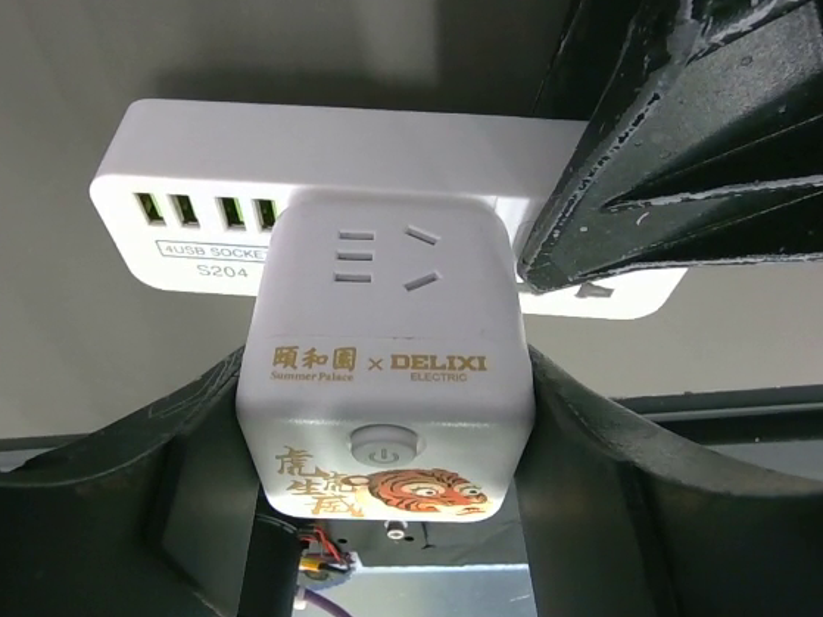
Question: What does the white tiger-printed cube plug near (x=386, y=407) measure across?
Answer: 57mm.

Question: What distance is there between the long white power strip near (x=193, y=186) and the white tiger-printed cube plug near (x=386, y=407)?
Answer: 76mm.

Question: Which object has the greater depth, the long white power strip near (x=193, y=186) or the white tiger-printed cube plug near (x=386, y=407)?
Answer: The long white power strip.

